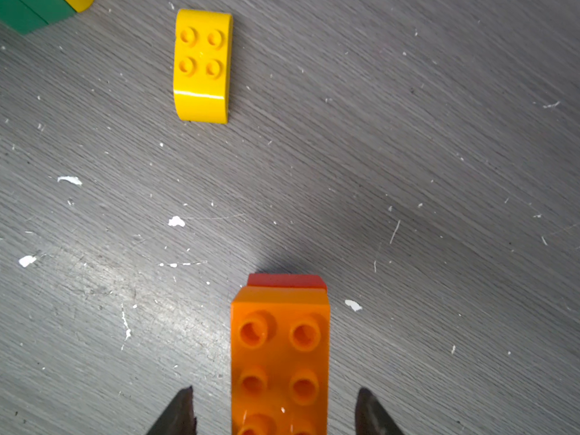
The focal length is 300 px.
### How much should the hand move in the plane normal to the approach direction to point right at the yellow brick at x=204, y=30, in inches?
1.8 left / 4.3 up

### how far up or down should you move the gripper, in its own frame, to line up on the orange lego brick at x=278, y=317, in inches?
0.9 up

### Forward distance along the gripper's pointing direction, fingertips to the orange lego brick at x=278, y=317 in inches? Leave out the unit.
0.5

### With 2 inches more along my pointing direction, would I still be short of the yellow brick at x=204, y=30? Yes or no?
Yes.

